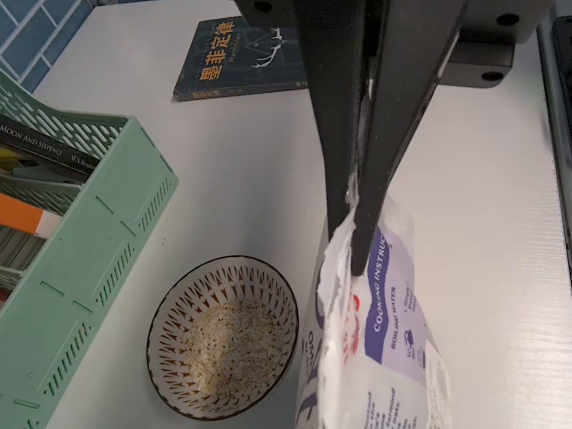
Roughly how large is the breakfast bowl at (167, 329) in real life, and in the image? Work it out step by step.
Actual span ≈ 10.5 cm
Opposite edges: (172, 287), (273, 388)
Apparent span = √((273 - 172)² + (388 - 287)²) = 143 px
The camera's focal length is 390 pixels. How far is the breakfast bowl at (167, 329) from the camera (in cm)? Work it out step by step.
Distance = focal length · actual span / apparent span = 390 · 10.5 / 143 = 28.6 cm
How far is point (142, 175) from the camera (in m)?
0.373
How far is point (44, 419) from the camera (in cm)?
31.8
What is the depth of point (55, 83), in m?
0.583
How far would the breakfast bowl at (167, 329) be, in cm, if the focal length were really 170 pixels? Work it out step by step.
Distance = focal length · actual span / apparent span = 170 · 10.5 / 143 = 12.5 cm
